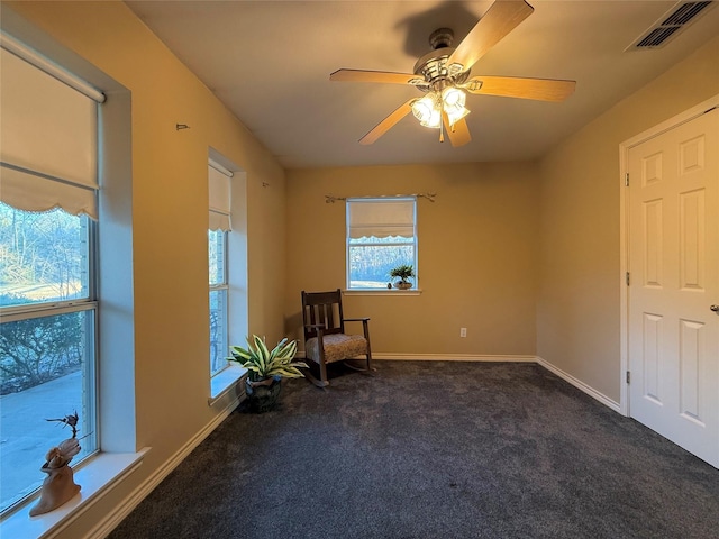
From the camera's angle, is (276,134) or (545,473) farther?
(276,134)

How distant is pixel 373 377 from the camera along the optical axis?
313 cm

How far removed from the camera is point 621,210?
2332mm

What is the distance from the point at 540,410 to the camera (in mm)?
2408

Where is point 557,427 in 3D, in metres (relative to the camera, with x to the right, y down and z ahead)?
(1.41, 1.12, 2.16)

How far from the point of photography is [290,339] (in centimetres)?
379

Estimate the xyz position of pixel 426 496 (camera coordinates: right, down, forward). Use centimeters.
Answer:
(33, 113, 151)

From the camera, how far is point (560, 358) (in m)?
3.17

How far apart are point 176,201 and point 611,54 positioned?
273cm

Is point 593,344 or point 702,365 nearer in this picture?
point 702,365

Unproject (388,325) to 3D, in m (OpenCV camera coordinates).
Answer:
(0.36, 0.69, 3.78)

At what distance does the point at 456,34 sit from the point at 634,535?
2.50m

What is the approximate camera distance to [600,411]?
2.38 meters

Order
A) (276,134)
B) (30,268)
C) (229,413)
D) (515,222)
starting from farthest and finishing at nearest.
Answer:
(515,222), (276,134), (229,413), (30,268)

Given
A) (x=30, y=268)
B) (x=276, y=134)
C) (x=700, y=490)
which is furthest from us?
(x=276, y=134)

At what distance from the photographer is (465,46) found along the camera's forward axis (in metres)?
1.33

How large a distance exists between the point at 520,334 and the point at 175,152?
152 inches

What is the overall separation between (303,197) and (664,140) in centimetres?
328

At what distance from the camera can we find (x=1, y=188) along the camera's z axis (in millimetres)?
1056

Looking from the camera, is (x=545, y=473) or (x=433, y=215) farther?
(x=433, y=215)

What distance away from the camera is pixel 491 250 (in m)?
3.67

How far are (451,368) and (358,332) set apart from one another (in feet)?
3.76

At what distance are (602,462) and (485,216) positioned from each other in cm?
260
